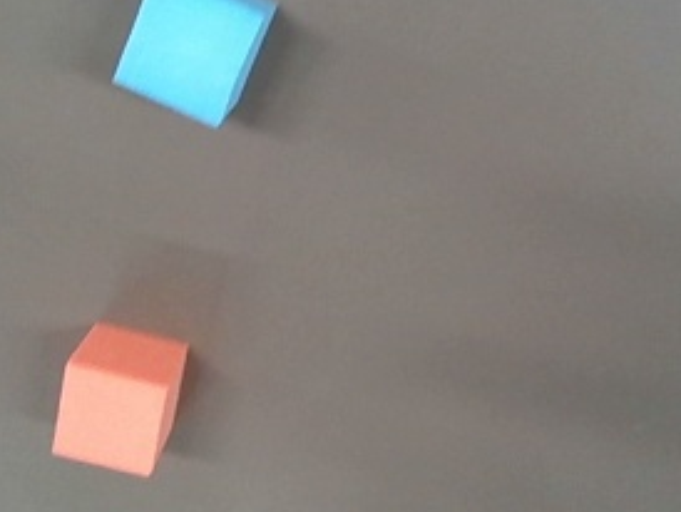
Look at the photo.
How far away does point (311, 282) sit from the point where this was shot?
0.590 m

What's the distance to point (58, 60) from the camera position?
0.552 m

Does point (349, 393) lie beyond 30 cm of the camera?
yes

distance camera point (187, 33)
0.483 m

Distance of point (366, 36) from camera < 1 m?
yes

